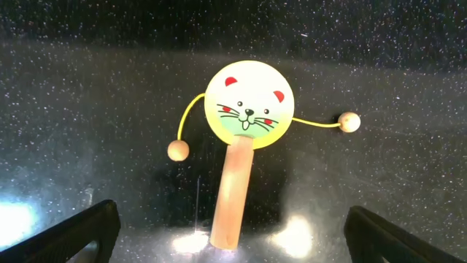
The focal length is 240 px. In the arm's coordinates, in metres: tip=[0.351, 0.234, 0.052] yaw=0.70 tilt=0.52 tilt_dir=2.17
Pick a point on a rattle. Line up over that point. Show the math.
Rattle: pixel (249, 95)
Spot straight below the gripper: (230, 194)
Gap right in the image ≈ 0.009 m
Gap up in the image ≈ 0.053 m
Image right, in the arm's axes = (cos(yaw), sin(yaw)) = (cos(0.70), sin(0.70)) = (0.765, 0.644)
Image up, in the arm's axes = (-sin(yaw), cos(yaw)) = (-0.644, 0.765)
Move = gap right × image right + gap up × image up = 0.009 × (0.765, 0.644) + 0.053 × (-0.644, 0.765) = (-0.027, 0.046) m
Goal = tip + move = (0.351, 0.234) + (-0.027, 0.046) = (0.324, 0.280) m
Length of the move = √((-0.027)² + 0.046²) = 0.053 m
Lined up before the move (within 0.02 m)? 0.053 ≥ 0.02, so no
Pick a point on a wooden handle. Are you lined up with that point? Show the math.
Wooden handle: pixel (238, 156)
Spot straight below the gripper: (230, 194)
Gap right in the image ≈ 0.004 m
Gap up in the image ≈ 0.019 m
Image right, in the arm's axes = (cos(yaw), sin(yaw)) = (cos(0.70), sin(0.70)) = (0.765, 0.644)
Image up, in the arm's axes = (-sin(yaw), cos(yaw)) = (-0.644, 0.765)
Move = gap right × image right + gap up × image up = 0.004 × (0.765, 0.644) + 0.019 × (-0.644, 0.765) = (-0.009, 0.017) m
Goal = tip + move = (0.351, 0.234) + (-0.009, 0.017) = (0.342, 0.251) m
Length of the move = √((-0.009)² + 0.017²) = 0.019 m
Lined up (within 0.02 m)? 0.019 < 0.02, so yes
